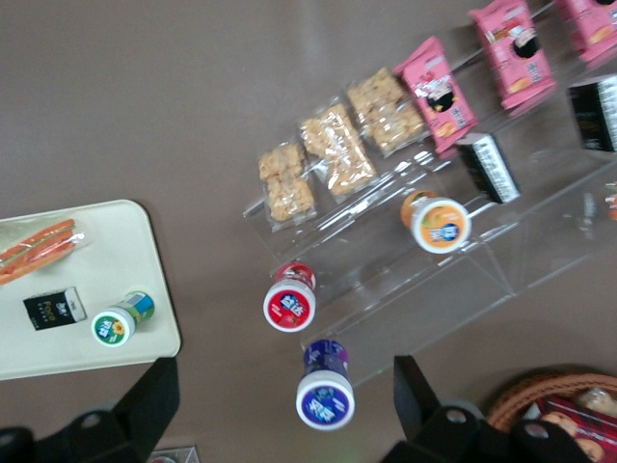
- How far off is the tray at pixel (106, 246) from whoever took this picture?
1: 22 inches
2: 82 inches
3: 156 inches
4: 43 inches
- 1
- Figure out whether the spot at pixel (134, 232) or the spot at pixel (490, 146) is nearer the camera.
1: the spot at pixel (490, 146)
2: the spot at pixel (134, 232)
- 1
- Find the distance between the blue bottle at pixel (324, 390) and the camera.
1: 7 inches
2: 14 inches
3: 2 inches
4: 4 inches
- 2
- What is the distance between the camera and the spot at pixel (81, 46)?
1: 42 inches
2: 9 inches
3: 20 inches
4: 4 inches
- 3
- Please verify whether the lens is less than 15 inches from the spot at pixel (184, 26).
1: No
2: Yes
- 1
